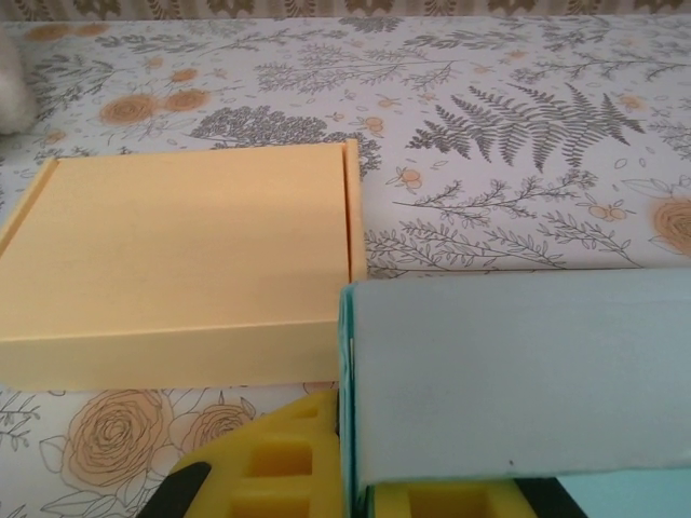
| deeper object, the spot at pixel (42, 198) vs the spot at pixel (383, 418) | the spot at pixel (42, 198) |
| nearer of the spot at pixel (228, 120) and the spot at pixel (135, 490) | the spot at pixel (135, 490) |
| nearer the camera, the spot at pixel (46, 488) or the spot at pixel (160, 65) | the spot at pixel (46, 488) |
| sensor-to-spot at pixel (672, 132) distance | 273 mm |
